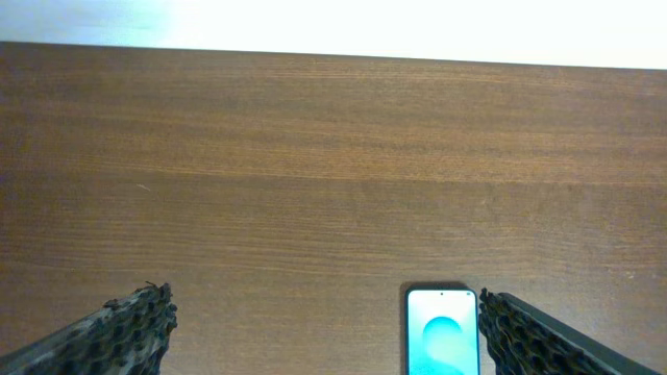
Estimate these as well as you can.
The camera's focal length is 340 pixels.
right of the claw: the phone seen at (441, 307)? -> Yes.
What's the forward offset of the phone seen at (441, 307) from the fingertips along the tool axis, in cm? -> 19.3
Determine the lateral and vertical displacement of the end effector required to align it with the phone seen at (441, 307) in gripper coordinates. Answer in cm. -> 11.3 to the right, then 19.7 down
